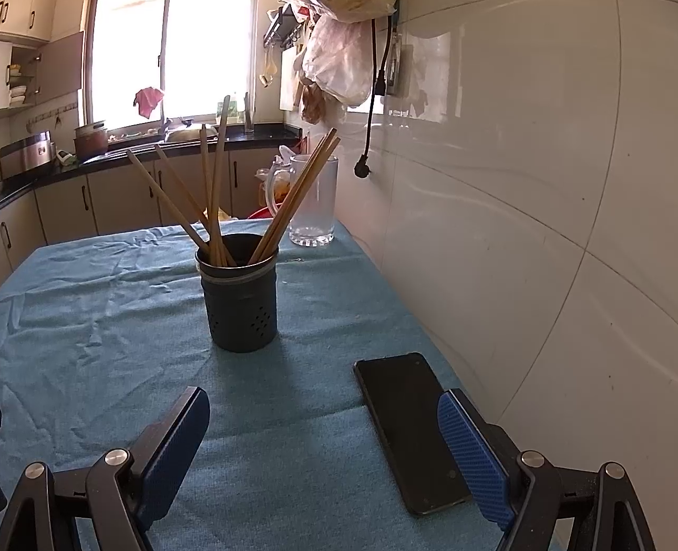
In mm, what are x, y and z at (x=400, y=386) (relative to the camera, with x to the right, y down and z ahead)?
(58, 102, 283)

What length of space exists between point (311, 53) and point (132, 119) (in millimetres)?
1669

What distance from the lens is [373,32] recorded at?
585 mm

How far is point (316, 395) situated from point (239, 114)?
1.973 meters

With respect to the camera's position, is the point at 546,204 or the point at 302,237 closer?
the point at 546,204

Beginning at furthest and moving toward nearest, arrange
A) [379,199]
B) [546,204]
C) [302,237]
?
1. [379,199]
2. [302,237]
3. [546,204]

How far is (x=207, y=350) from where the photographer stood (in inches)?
12.30

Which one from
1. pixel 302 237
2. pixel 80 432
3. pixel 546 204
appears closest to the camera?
pixel 80 432

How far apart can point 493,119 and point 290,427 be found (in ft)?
1.439

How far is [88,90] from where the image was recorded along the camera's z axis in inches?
53.44

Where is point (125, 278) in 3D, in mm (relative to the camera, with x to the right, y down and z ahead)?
(-323, -2, 414)

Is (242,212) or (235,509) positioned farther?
(242,212)

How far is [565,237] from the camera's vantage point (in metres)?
0.289

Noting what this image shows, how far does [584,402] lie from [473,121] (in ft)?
1.295

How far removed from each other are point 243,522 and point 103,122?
2068 millimetres

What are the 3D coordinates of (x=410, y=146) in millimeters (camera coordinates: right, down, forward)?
(138, -250, 578)

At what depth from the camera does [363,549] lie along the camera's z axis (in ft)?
0.509

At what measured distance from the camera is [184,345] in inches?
12.36

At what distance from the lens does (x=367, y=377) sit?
11.44 inches

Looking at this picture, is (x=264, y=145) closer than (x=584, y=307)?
No

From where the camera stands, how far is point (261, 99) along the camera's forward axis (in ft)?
5.645

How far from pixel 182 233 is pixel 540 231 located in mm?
591

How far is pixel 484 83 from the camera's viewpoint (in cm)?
36.0
